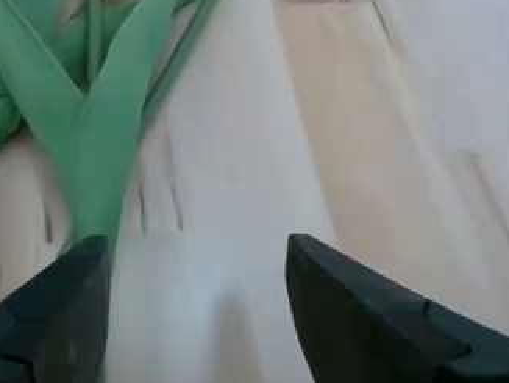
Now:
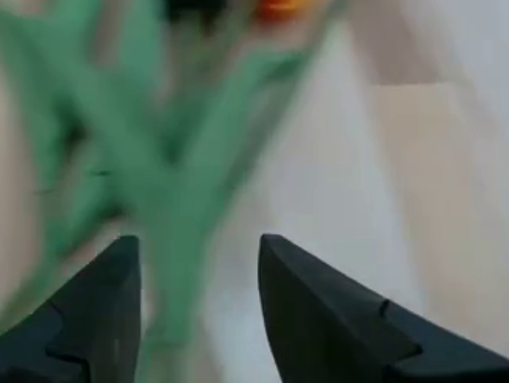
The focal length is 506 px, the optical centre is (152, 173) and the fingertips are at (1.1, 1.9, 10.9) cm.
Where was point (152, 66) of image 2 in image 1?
out of view
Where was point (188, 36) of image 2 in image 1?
out of view
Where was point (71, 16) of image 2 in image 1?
out of view
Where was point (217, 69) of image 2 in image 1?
out of view
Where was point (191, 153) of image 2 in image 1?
[99, 75]
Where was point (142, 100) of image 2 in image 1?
[43, 17]
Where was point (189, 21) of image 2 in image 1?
out of view
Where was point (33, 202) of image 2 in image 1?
out of view
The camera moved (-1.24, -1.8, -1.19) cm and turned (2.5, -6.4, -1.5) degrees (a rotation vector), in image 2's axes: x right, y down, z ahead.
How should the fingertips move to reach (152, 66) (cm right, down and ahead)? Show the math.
In image 1: out of view, so can't triangulate
Estimated depth ≈ 17.9 cm
Right of the camera = (x - centre x) × depth / focal length = (152 - 152) × 17.9 / 506 = 0.0 cm
Down from the camera = (y - centre y) × depth / focal length = (66 - 173) × 17.9 / 506 = -3.8 cm
From the fingertips = (right, down, depth) - fingertips = (0.0, -3.8, 17.9) - (1.1, 1.9, 10.9) = (-1.1, -5.7, 7.0) cm
Would closing now pinch that exact spot? no
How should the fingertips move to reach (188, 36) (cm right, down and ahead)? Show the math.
In image 1: out of view, so can't triangulate
Estimated depth ≈ 18.8 cm
Right of the camera = (x - centre x) × depth / focal length = (188 - 152) × 18.8 / 506 = 1.3 cm
Down from the camera = (y - centre y) × depth / focal length = (36 - 173) × 18.8 / 506 = -5.1 cm
From the fingertips = (right, down, depth) - fingertips = (1.3, -5.1, 18.8) - (1.1, 1.9, 10.9) = (0.2, -7.0, 7.9) cm
Would closing now pinch that exact spot? no
